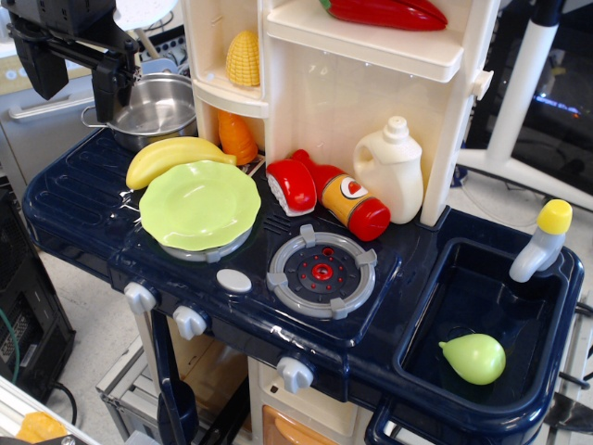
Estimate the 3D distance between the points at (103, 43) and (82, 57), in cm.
2.8
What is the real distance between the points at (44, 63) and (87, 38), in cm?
6.1
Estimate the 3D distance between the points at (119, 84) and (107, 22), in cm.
4.1
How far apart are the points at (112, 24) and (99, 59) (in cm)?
2.5
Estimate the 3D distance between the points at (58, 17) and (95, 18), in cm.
2.5
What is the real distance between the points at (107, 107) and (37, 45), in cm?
6.2
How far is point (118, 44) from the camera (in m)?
0.36
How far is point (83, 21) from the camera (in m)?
0.36
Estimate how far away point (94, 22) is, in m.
0.37
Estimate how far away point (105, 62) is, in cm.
37.4
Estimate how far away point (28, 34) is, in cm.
38.3
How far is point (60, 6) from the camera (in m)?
0.35
